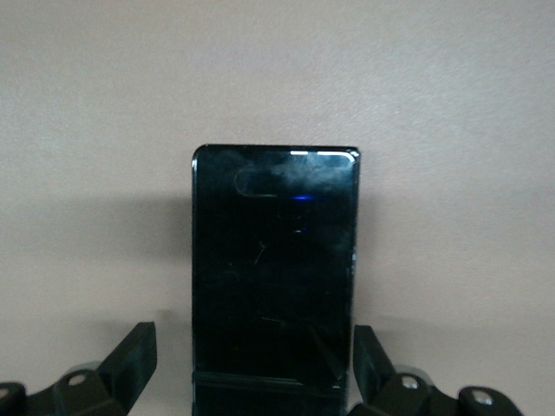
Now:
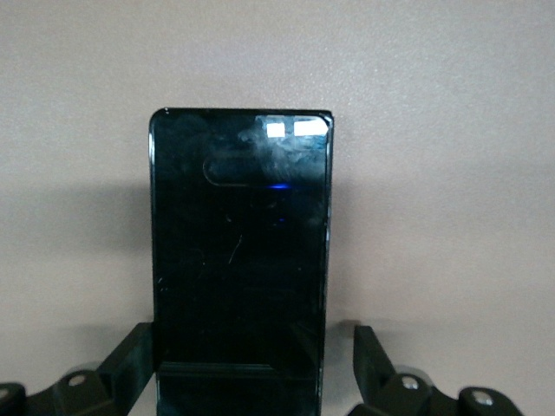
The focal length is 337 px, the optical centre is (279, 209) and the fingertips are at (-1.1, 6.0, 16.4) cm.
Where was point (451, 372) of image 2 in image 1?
[460, 373]
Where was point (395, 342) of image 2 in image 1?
[409, 347]
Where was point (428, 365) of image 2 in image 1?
[438, 366]
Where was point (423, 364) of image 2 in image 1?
[434, 365]
